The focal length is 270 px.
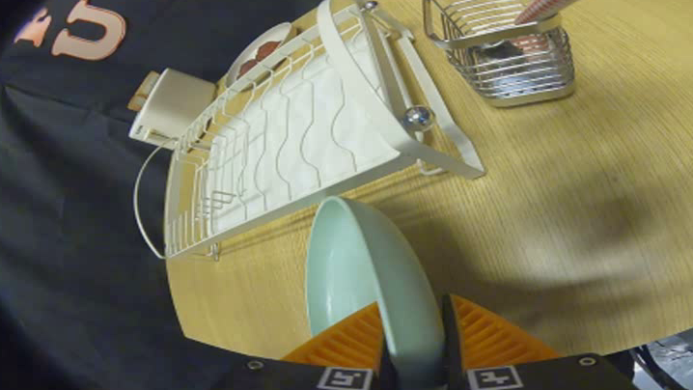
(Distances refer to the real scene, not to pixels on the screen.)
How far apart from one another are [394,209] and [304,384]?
7.17 inches

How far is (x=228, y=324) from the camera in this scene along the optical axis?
386 mm

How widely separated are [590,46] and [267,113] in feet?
1.36

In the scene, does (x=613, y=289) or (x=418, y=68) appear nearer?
(x=613, y=289)

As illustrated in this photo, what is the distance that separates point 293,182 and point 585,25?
0.35 metres

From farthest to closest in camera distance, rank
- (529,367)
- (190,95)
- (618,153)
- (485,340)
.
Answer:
(190,95)
(618,153)
(485,340)
(529,367)

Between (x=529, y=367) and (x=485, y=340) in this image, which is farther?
(x=485, y=340)

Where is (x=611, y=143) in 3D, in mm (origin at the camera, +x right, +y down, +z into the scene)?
(185, -37, 124)

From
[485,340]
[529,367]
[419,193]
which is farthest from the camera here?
[419,193]

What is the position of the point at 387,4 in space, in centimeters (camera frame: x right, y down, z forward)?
(4.5, -27.0, 31.7)

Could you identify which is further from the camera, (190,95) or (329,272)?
(190,95)

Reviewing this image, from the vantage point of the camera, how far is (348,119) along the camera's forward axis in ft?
0.96

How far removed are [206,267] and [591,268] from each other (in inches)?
21.82

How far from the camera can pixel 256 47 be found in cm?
55.0

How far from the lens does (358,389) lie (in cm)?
6.4

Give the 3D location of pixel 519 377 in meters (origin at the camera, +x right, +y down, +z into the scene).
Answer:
(0.046, 0.054, 0.054)

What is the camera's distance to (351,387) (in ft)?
0.21

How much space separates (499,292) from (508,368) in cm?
12.4

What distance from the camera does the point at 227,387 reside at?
0.204 feet

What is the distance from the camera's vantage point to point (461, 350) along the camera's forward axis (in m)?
0.08

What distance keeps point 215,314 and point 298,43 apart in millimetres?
450

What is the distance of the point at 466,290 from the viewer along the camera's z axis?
18.2 cm

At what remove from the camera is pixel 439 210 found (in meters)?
0.21
